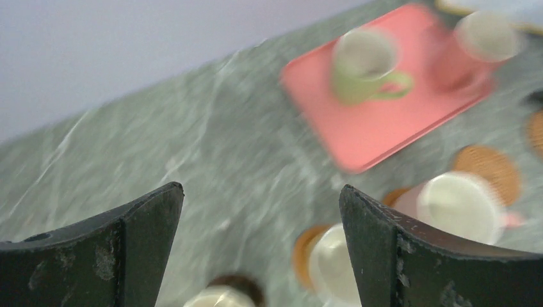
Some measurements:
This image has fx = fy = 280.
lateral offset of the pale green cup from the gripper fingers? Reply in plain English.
The left-right offset of the pale green cup with respect to the end effector is 13.9 centimetres to the right.
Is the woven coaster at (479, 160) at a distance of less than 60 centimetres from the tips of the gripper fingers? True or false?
true
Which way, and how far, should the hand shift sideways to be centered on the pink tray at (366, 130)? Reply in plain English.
With respect to the gripper tips, the lateral displacement of the pink tray is 15.8 centimetres to the right.
